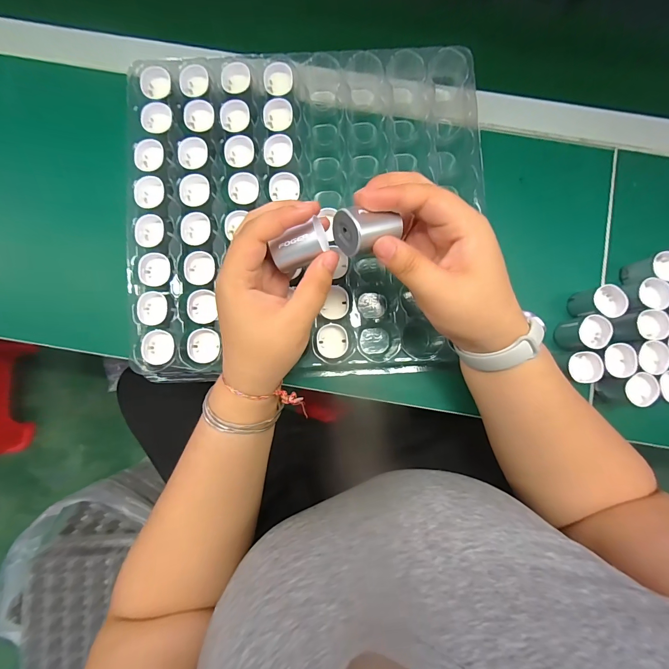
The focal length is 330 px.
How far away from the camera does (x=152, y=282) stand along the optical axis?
316 mm

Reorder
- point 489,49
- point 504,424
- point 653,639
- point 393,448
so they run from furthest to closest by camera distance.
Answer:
point 489,49
point 393,448
point 504,424
point 653,639

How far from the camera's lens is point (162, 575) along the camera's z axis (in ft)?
0.813

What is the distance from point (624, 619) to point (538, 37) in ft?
4.716

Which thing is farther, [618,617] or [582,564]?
[582,564]

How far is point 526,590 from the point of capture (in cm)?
17.1

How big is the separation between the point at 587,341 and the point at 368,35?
4.861 feet

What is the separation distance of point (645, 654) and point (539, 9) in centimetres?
143.7

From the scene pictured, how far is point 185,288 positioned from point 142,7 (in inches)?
48.48

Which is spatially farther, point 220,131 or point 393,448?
point 393,448

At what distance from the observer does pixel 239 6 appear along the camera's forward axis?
1.185 metres

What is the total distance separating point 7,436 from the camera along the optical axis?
0.984 metres

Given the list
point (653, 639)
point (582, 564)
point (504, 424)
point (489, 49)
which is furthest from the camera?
point (489, 49)

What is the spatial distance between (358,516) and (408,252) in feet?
0.599

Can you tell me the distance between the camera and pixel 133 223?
304 mm

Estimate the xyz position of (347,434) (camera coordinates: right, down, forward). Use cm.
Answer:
(2.0, 15.3, 50.9)

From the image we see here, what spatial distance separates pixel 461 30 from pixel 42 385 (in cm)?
176.5

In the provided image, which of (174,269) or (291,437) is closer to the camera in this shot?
(174,269)

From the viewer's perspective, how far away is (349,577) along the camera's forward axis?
198 millimetres

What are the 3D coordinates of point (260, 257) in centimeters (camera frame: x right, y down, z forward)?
(-4.7, -5.0, 21.5)

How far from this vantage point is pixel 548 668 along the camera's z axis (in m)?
0.142

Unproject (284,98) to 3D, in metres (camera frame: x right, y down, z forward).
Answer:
(-0.047, -0.222, 0.314)

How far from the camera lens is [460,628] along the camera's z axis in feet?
0.530
